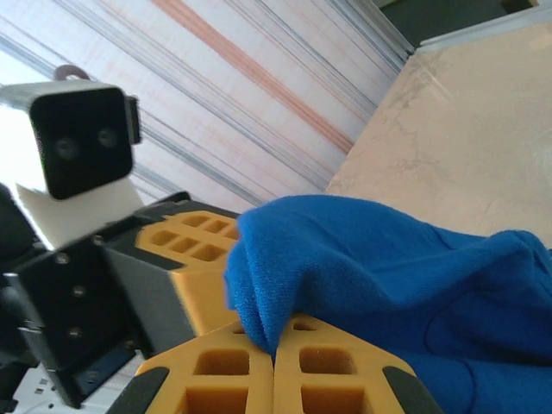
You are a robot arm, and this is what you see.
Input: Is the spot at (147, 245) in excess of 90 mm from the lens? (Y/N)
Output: Y.
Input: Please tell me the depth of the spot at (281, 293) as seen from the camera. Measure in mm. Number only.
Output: 76
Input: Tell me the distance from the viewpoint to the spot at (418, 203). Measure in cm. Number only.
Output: 50.4
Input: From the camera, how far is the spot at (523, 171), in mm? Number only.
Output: 396
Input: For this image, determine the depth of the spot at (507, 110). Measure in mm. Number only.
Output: 459
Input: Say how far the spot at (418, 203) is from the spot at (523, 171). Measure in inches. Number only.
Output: 5.5
